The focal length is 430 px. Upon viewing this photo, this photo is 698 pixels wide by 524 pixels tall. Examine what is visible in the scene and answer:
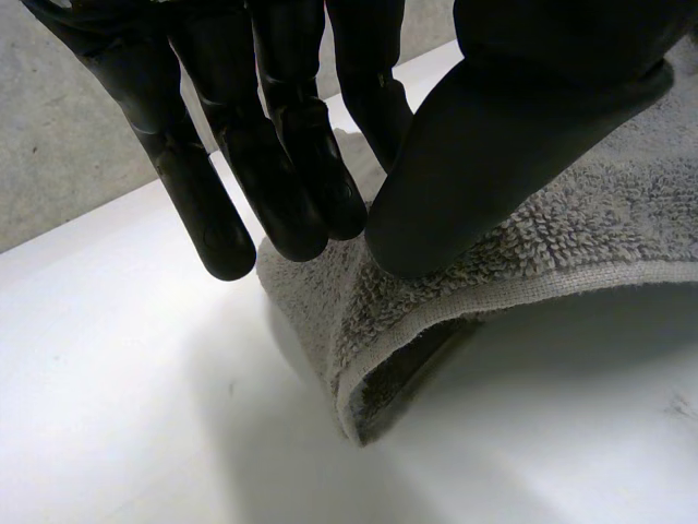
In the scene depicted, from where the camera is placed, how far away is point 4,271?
517 mm

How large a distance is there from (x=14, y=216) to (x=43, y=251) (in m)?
0.079

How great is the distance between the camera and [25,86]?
528 mm

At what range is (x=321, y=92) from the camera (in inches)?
29.08

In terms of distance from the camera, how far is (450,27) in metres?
0.841

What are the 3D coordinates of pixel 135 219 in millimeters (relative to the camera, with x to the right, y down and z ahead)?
(-273, -58, 543)

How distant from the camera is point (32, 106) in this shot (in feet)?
1.764

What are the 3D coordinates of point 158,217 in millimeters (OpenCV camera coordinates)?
(-237, -59, 528)

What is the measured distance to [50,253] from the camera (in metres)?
0.528

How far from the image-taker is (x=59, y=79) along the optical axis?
1.782 ft

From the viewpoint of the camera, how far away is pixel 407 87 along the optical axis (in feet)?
2.258

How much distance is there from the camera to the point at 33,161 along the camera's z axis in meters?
0.557

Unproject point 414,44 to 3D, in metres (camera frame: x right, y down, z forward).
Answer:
(0.123, -0.420, 0.808)
